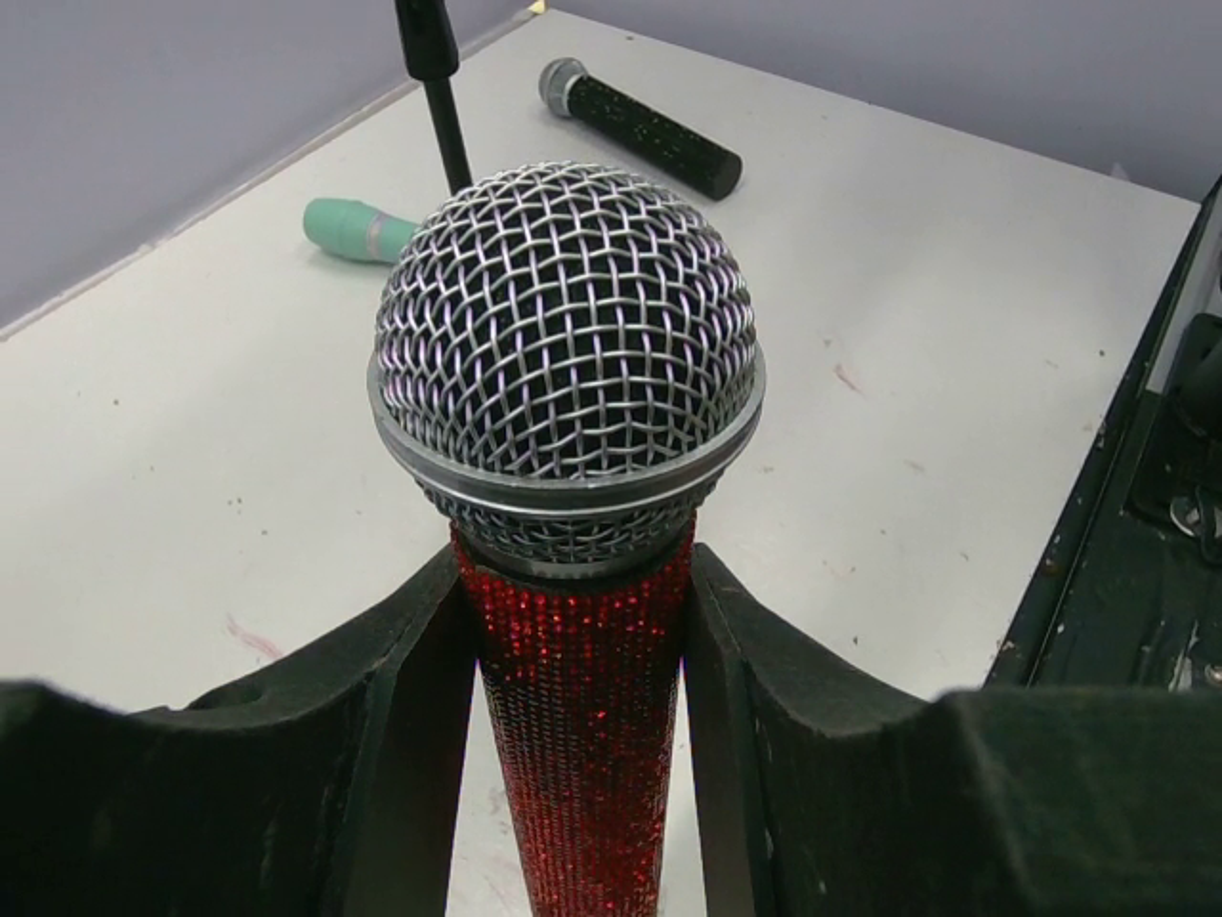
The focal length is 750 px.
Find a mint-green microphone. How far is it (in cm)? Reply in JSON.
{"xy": [354, 230], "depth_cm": 57.8}
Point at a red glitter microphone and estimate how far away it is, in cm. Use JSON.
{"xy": [566, 367], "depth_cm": 8.3}
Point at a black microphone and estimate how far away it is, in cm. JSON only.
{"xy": [673, 148], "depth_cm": 63.6}
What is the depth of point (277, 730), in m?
0.060
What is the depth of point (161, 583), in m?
0.441
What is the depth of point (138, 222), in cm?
63.6
